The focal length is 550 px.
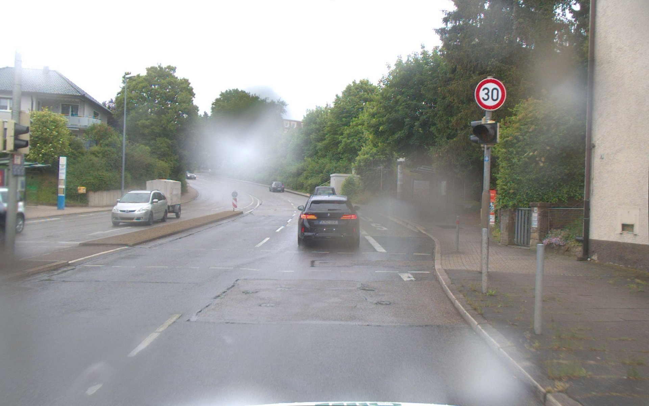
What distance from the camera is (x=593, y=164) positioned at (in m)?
12.9

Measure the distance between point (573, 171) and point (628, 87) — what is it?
5.19 meters

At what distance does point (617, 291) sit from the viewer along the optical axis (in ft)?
28.8

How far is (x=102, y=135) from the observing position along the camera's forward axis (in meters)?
48.4

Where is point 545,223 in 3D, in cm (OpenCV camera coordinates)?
(589, 61, 1494)

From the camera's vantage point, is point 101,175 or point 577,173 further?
point 101,175

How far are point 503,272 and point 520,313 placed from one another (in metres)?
4.24

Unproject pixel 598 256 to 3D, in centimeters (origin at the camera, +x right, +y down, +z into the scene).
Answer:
(622, 125, 1262)

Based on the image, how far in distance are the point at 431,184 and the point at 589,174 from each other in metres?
27.4

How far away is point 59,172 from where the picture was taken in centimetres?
4319

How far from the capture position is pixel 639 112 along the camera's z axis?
11.5 metres

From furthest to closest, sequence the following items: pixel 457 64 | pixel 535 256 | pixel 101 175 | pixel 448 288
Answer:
pixel 101 175 > pixel 535 256 > pixel 457 64 > pixel 448 288

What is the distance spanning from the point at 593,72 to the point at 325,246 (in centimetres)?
804

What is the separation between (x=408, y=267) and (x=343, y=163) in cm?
6269

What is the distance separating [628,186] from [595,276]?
2.41 m

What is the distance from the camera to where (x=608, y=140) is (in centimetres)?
1239

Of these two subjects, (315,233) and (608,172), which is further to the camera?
(315,233)

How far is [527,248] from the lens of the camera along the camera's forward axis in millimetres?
15582

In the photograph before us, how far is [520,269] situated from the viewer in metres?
11.6

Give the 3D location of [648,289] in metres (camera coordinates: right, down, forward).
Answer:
(5.17, 1.38, 8.86)

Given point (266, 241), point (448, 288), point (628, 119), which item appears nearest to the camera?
point (448, 288)

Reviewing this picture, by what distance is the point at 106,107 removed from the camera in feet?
228

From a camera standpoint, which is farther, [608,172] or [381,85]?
[381,85]
